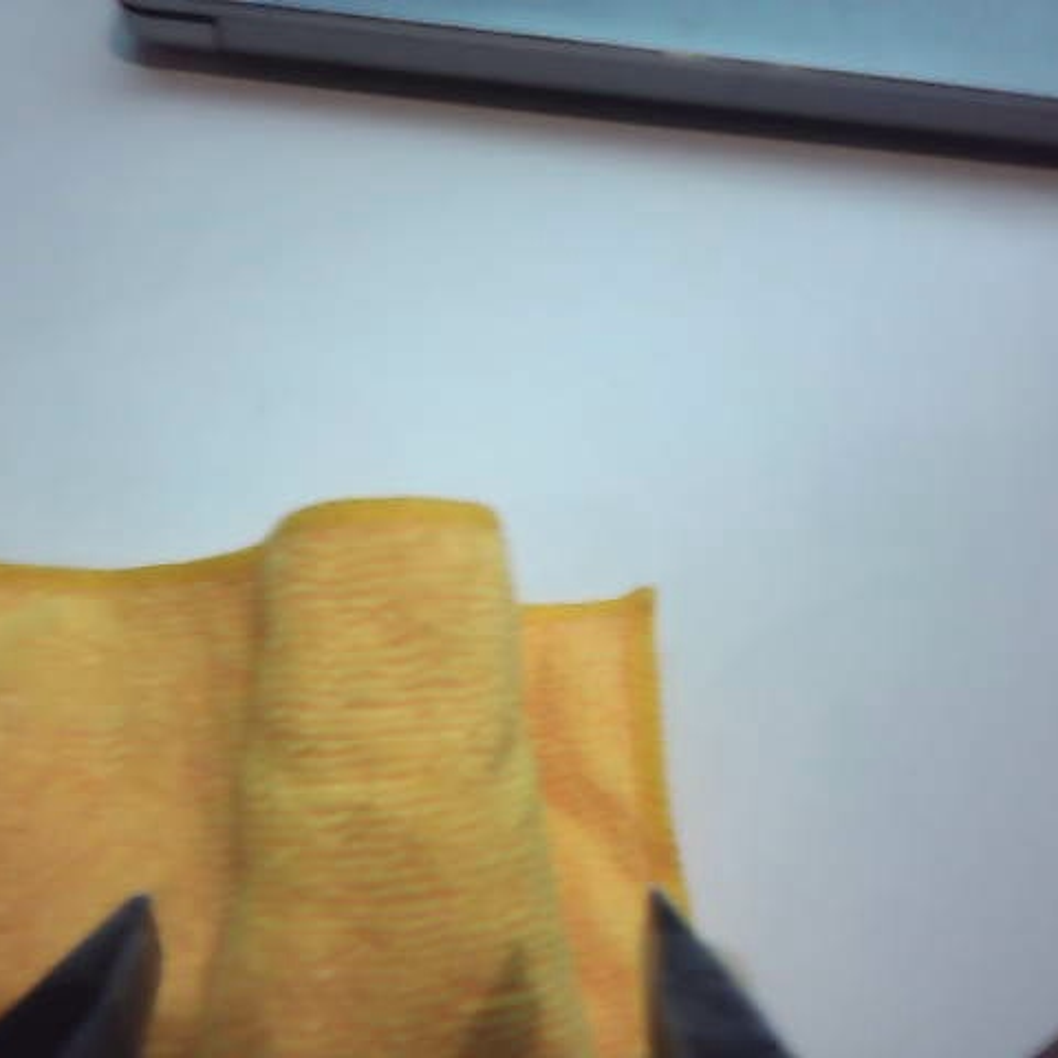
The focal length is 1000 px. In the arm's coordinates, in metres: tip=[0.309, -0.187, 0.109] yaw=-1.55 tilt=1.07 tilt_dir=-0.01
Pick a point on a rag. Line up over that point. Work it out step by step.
Rag: pixel (104, 772)
Where the gripper would land: (399, 995)
Gap right in the picture ≈ -0.050 m
Gap up in the picture ≈ 0.034 m
Picture right, in the arm's axes = (cos(yaw), sin(yaw)) = (cos(-1.55), sin(-1.55)) = (0.021, -1.000)
Picture up, in the arm's axes = (-sin(yaw), cos(yaw)) = (1.000, 0.021)
Move = gap right * picture right + gap up * picture up = -0.050 * (0.021, -1.000) + 0.034 * (1.000, 0.021) = (0.033, 0.051) m
Target = tip + move = (0.309, -0.187) + (0.033, 0.051) = (0.342, -0.136) m
Length of the move = sqrt(0.033^2 + 0.051^2) = 0.061 m
Lined up to begin with (within 0.02 m)? 0.061 >= 0.02, so no
